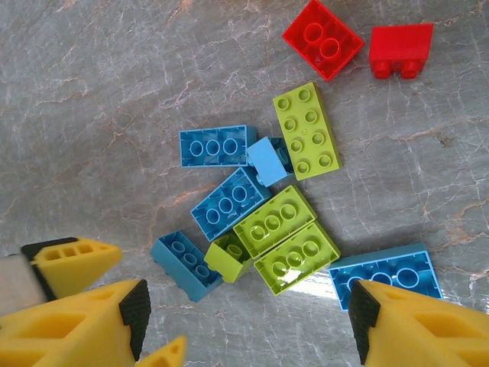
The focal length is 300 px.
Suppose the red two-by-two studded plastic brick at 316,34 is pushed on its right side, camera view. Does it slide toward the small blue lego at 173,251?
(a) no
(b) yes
b

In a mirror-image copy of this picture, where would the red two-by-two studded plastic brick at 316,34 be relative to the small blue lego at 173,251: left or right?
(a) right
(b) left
b

